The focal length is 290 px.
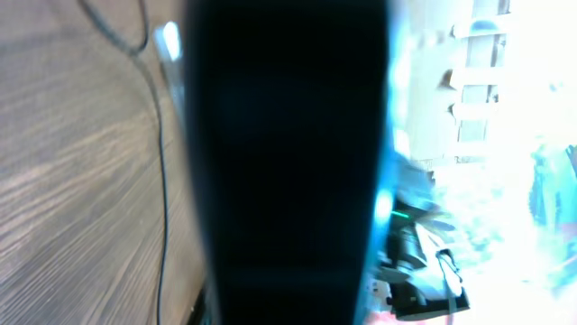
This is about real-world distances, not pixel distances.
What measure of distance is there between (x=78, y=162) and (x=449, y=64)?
98.4 centimetres

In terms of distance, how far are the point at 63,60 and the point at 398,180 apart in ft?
1.216

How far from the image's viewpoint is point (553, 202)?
110.5 centimetres

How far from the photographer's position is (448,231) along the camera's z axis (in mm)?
1183

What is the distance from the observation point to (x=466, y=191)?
1098 mm

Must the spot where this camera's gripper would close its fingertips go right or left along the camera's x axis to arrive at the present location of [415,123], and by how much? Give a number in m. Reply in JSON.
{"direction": "right", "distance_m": 0.427}

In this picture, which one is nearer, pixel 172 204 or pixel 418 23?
pixel 172 204

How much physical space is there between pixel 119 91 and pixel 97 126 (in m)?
0.073

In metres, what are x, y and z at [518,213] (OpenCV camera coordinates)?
(0.896, 0.196, 1.131)

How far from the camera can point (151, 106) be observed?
0.485 metres

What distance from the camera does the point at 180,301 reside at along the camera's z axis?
509mm

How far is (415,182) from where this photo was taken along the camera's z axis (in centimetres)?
24.7

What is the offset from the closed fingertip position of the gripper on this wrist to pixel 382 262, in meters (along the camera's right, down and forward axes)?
(0.096, 0.067, 0.202)

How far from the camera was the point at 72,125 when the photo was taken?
32.3cm

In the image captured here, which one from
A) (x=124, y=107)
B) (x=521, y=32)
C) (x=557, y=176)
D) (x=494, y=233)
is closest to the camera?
(x=124, y=107)

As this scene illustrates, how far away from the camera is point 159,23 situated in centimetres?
54.1

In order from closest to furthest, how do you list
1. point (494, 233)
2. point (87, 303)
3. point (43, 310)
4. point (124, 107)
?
point (43, 310), point (87, 303), point (124, 107), point (494, 233)

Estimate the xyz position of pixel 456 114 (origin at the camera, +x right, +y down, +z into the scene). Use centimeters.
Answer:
(55.6, -16.2, 96.8)

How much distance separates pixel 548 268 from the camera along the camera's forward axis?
1.235 m

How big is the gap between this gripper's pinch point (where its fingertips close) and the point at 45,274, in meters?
0.299

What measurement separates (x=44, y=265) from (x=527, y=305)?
177.3cm

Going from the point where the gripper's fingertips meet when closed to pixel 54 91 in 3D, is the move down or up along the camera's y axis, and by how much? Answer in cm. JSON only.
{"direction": "up", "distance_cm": 10.9}

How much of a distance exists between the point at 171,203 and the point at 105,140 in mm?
179

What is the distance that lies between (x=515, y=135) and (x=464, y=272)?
2.091ft

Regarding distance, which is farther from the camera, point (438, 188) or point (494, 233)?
point (494, 233)

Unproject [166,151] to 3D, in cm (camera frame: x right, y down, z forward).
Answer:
(-21.8, -2.1, 52.0)

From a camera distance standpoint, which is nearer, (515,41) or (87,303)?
(87,303)
